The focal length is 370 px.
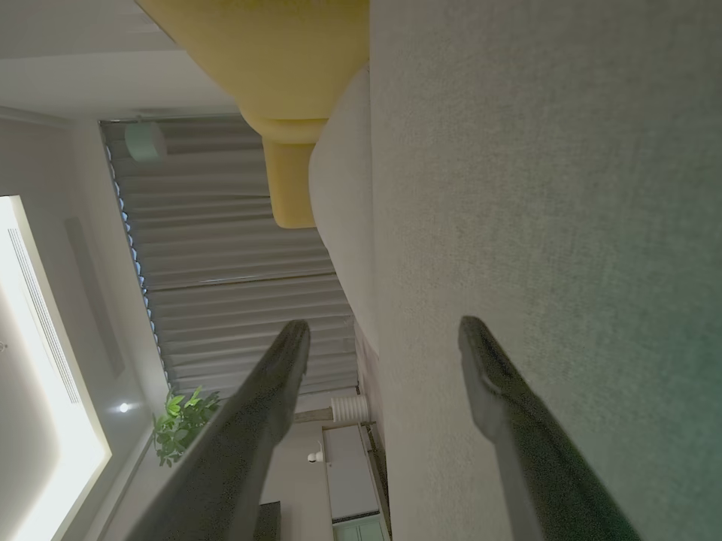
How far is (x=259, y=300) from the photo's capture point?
3954 millimetres

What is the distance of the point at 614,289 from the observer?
0.101m

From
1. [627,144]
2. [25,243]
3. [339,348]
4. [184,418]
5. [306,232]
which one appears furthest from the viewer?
[339,348]

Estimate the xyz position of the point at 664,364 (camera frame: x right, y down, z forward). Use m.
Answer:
(0.078, 0.024, 0.089)

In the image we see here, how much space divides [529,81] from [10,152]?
3606 mm

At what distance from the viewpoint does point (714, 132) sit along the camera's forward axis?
0.243 feet

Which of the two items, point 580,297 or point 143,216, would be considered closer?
point 580,297

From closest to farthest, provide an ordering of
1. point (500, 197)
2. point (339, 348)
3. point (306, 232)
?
point (500, 197) → point (306, 232) → point (339, 348)

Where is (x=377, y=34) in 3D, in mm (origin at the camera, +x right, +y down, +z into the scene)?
(14, -197, 322)

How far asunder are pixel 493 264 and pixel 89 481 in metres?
3.973

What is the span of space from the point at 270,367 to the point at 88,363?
13.020ft

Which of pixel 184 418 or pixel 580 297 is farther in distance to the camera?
pixel 184 418

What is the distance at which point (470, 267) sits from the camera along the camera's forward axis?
0.572 ft

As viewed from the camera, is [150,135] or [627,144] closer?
[627,144]

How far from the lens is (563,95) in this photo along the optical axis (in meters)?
0.113

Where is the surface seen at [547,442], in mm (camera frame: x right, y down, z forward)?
(34, 32, 64)

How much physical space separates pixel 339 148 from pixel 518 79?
69.4 cm

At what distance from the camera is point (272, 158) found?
9.047ft

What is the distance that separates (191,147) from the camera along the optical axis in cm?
350.4

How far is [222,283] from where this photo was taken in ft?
12.620

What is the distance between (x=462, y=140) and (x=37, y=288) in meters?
3.503

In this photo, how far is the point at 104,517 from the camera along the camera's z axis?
2.836 metres

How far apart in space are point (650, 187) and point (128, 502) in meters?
4.082
